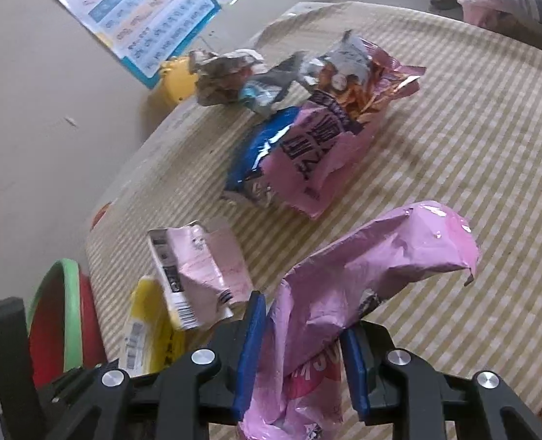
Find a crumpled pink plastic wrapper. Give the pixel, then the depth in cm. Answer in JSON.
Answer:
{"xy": [349, 274], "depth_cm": 9.5}

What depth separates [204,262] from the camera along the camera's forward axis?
0.687ft

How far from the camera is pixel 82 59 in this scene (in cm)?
51.9

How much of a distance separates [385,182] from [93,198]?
661 millimetres

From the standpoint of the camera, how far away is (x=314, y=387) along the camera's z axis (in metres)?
0.09

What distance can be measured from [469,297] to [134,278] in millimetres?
311

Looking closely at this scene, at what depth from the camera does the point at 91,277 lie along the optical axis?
350 millimetres

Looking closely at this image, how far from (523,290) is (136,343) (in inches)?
10.73

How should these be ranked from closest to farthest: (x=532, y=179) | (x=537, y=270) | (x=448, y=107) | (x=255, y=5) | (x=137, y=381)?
(x=137, y=381), (x=537, y=270), (x=532, y=179), (x=448, y=107), (x=255, y=5)

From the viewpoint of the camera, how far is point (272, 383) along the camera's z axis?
0.10 meters

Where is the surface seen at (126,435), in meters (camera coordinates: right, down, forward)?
(-0.037, 0.052, 0.053)

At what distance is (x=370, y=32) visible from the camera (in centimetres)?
29.5

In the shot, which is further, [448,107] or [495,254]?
[448,107]

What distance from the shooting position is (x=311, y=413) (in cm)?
8.9

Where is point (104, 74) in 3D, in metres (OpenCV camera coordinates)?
(-0.407, -0.347, 0.578)

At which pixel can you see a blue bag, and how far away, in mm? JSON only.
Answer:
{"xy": [256, 153], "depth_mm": 211}

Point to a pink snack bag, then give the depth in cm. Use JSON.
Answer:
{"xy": [325, 153], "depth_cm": 20.8}

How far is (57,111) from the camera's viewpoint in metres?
0.51

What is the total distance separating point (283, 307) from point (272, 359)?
2.0 cm

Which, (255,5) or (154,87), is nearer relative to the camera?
(154,87)
